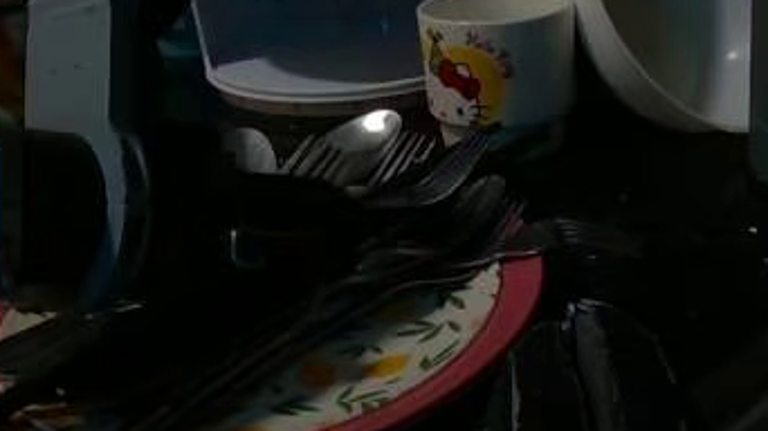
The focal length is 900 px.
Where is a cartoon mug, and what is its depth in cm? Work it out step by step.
Pixel: (497, 43)
Opposite edges: (422, 60), (570, 54)
Apparent span = √((570 - 422)² + (60 - 54)²) = 148 px
Actual span ≈ 7.7 cm
Depth = focal length × actual span / apparent span = 900 × 7.7 / 148 = 46.8 cm
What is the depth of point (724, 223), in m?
0.410
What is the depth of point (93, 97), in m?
0.264
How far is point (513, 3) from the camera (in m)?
0.501
